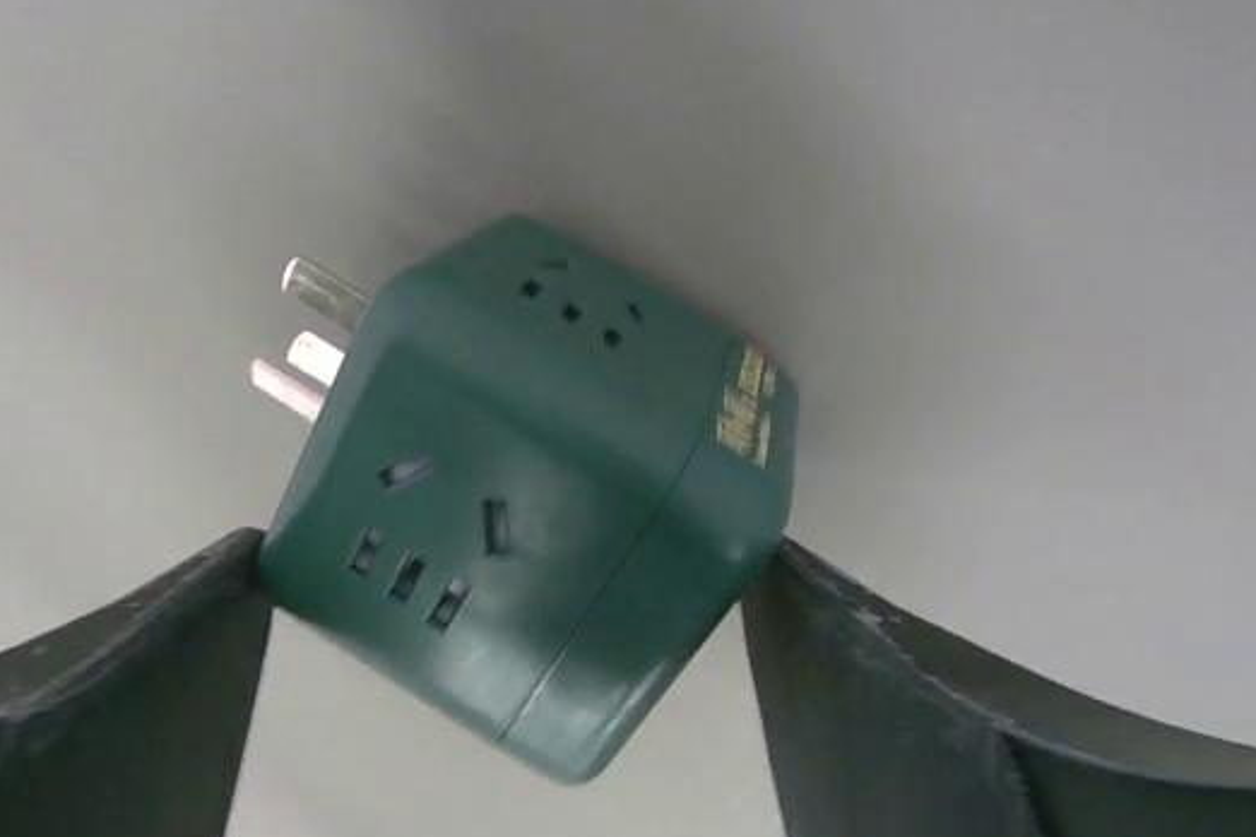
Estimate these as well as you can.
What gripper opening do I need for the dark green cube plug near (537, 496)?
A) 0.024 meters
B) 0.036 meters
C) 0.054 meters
C
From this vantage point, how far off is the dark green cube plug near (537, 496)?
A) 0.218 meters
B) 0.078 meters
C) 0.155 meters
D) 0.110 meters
D
